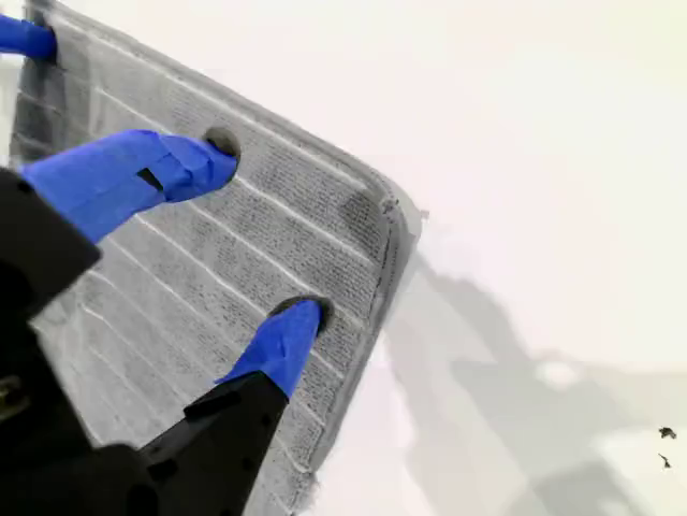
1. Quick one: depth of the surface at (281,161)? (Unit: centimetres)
20.7 cm
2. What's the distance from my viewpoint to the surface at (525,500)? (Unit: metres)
0.164 m
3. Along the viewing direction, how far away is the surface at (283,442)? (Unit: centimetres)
22.1 cm
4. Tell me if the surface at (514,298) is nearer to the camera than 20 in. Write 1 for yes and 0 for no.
1
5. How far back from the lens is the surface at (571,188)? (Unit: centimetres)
15.0 cm
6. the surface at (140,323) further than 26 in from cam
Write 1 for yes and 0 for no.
0
